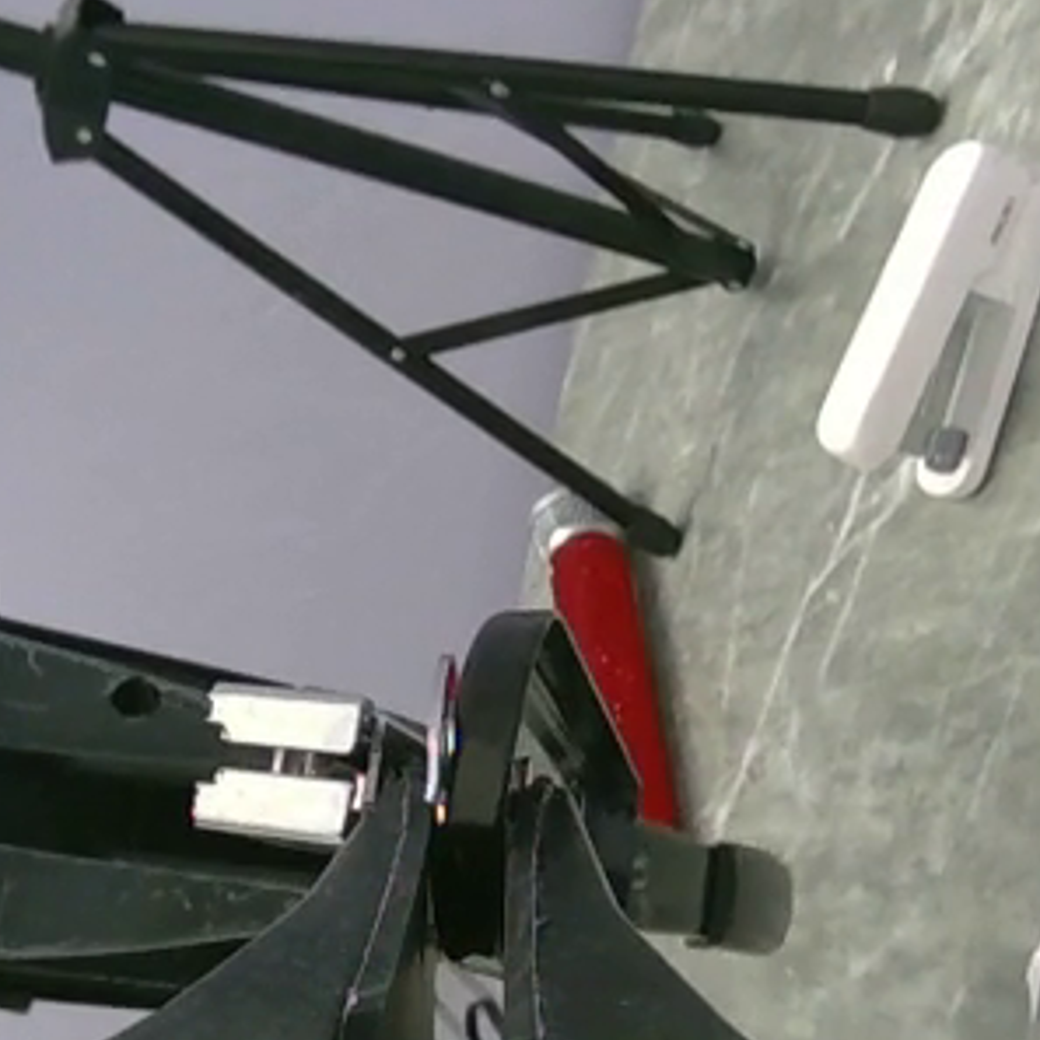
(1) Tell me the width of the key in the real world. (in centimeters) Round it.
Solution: I can't spot any key.
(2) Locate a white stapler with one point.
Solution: <947, 306>
